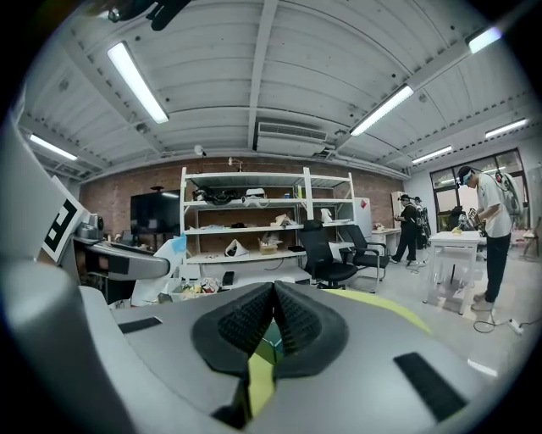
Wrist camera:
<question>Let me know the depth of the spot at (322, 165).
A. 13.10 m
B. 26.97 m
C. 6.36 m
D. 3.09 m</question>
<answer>D.</answer>
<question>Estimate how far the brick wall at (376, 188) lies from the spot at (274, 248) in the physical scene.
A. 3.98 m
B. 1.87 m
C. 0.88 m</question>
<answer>A.</answer>
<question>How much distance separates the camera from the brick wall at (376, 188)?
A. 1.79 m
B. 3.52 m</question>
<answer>B.</answer>
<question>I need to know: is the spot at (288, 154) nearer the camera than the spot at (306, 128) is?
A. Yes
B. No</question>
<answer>B.</answer>
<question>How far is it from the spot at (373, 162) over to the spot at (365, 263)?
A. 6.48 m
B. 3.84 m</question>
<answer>B.</answer>
